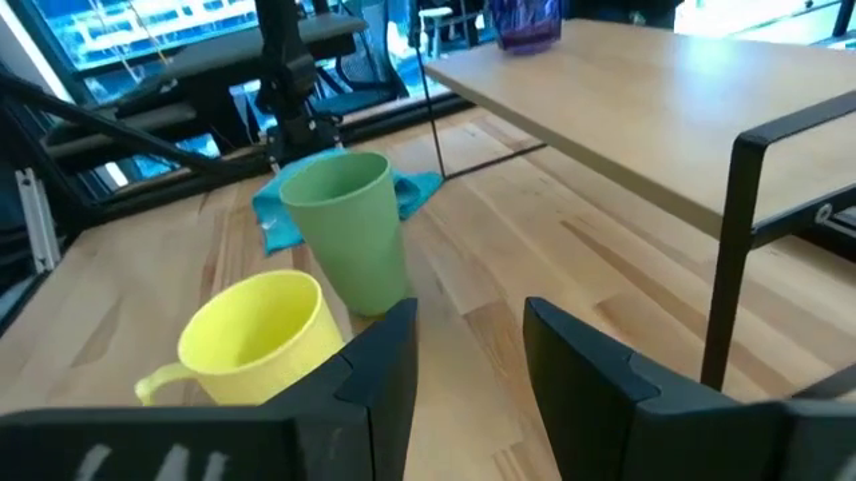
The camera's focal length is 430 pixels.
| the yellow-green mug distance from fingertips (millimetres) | 242 |
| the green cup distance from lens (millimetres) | 318 |
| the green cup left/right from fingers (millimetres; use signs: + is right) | -73 |
